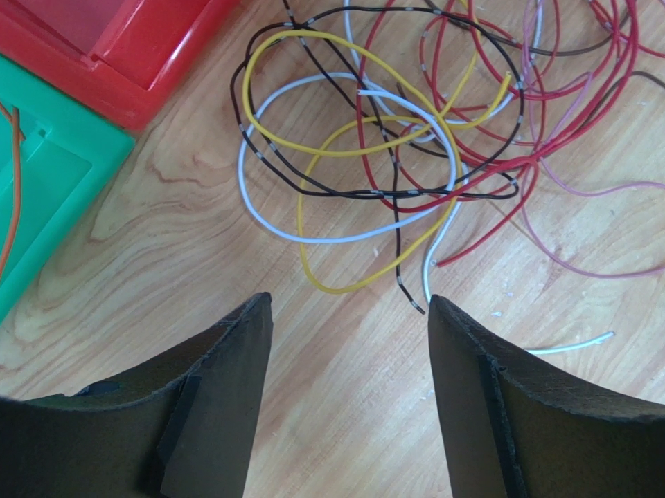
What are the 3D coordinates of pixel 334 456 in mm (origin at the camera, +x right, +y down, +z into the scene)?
(1, 100, 215)

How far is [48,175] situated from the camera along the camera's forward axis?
0.155m

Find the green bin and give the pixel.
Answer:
(58, 155)

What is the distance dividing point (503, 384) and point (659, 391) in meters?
0.204

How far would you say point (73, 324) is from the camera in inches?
7.96

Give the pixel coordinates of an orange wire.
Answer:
(17, 187)

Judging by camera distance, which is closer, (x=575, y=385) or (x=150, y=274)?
(x=575, y=385)

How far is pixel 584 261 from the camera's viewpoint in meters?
0.210

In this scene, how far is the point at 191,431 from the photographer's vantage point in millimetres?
75

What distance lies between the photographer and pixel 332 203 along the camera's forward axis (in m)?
0.202

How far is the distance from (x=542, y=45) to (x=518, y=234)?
8.6 centimetres

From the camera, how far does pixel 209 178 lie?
19.8cm

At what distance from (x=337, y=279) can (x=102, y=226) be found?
0.105 metres

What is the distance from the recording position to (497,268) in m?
0.209

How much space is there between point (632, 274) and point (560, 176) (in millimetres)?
61

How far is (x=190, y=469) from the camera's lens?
0.075m

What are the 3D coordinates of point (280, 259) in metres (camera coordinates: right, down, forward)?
(-0.023, 0.005, 0.204)

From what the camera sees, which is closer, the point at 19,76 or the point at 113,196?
the point at 19,76
